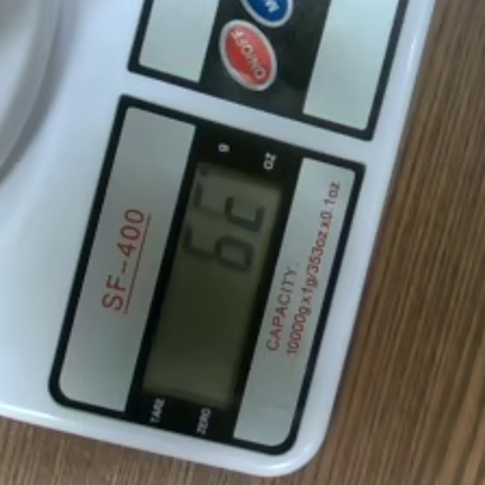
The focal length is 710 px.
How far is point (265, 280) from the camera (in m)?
0.155
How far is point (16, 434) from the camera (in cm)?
17.4
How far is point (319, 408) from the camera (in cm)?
15.8
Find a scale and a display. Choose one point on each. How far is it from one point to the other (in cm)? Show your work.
Scale: pixel (66, 256), depth ≈ 15.0 cm
Display: pixel (200, 343), depth ≈ 15.5 cm
Gap in the image plane ≈ 3.4 cm
Depth gap = 15.5 − 15.0 = 0.5 cm
Distance = √(gap in the image plane² + depth gap²) = √(3.4² + 0.5²) = 3.4 cm
